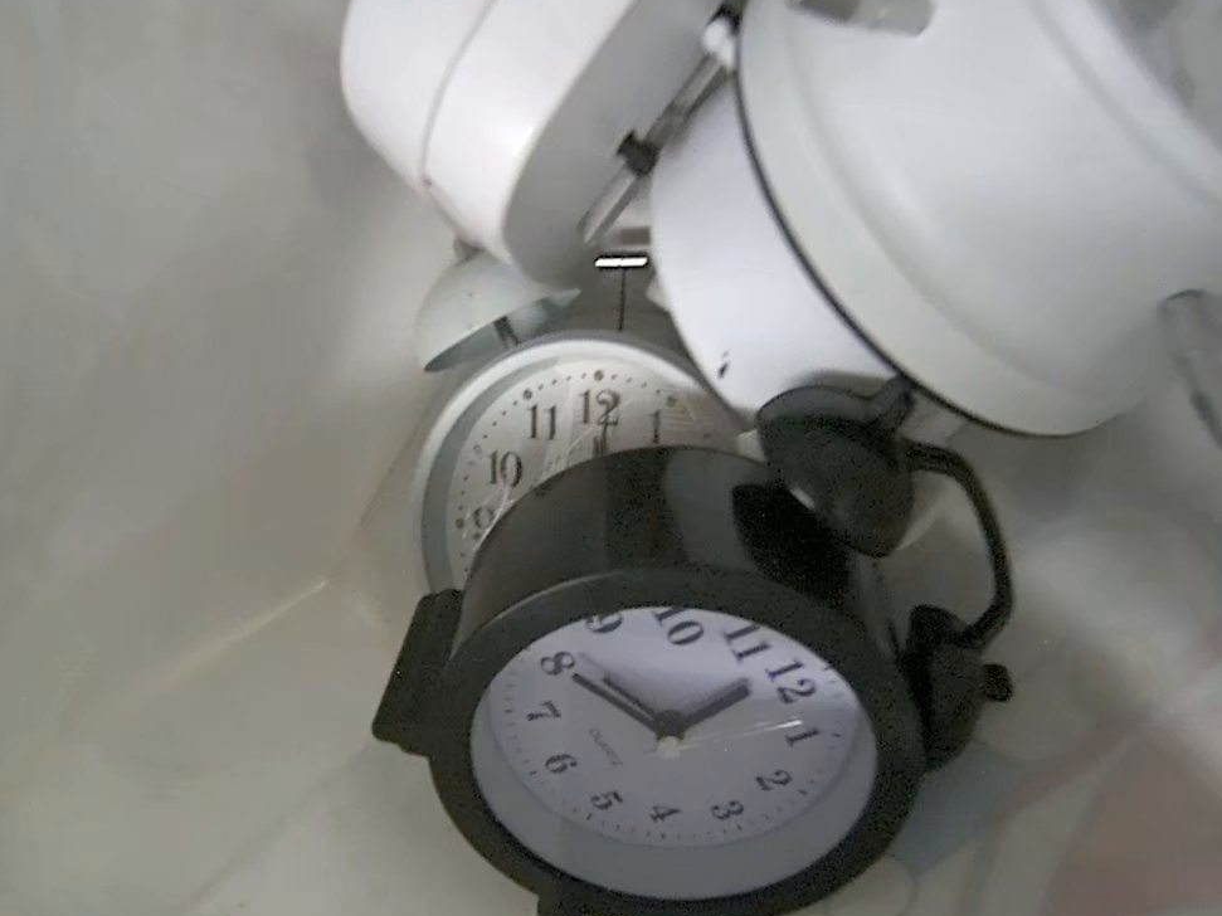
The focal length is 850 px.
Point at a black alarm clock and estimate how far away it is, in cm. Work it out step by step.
Position in the image: (676, 711)
Edge pixels: (563, 471), (886, 849)
Span in pixels = √((886 − 563)² + (849 − 471)²) = 497 px
Physical span ≈ 10.3 cm
Distance = focal length × physical span ÷ span in pixels = 850 × 10.3 ÷ 497 = 17.6 cm
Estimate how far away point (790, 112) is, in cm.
13.7
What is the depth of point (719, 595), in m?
0.16
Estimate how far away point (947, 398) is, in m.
0.14
